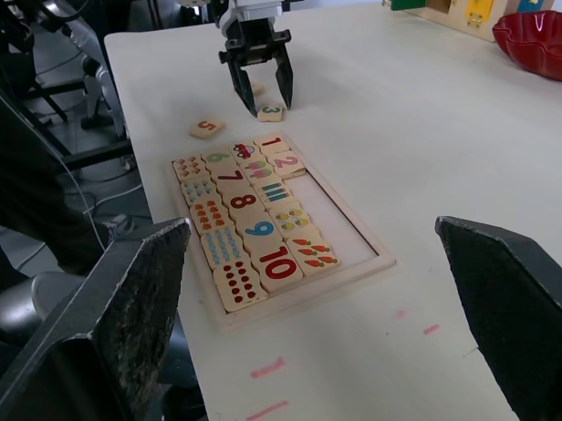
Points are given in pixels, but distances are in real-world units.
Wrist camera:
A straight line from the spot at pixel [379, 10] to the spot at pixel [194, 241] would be 71 centimetres long.
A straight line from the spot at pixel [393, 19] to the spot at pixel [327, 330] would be 69 centimetres long.
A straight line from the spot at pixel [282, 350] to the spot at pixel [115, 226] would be 116 centimetres long.
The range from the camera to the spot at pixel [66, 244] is 102 centimetres.
